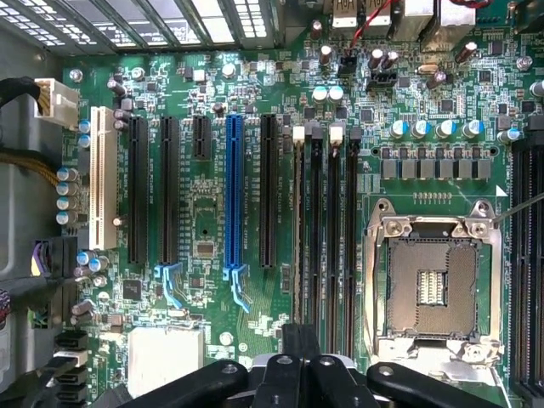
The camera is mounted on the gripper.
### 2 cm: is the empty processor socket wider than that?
Yes

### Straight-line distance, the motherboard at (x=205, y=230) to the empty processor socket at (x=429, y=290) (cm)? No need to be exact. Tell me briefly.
Around 14 cm.

